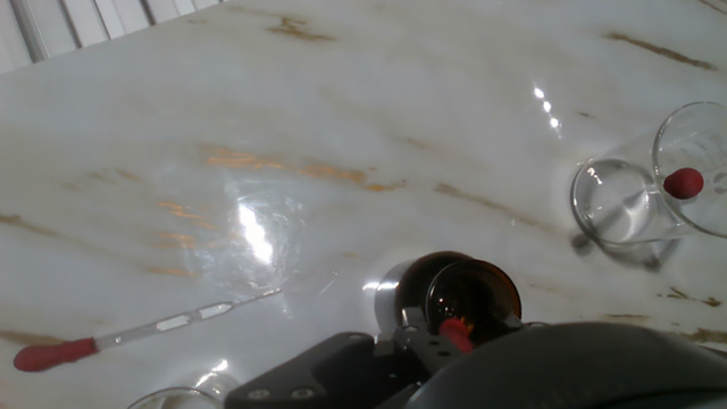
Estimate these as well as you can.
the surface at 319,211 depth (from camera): 32.3 cm
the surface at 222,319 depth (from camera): 30.3 cm
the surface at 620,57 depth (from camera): 37.7 cm
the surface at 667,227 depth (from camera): 34.7 cm
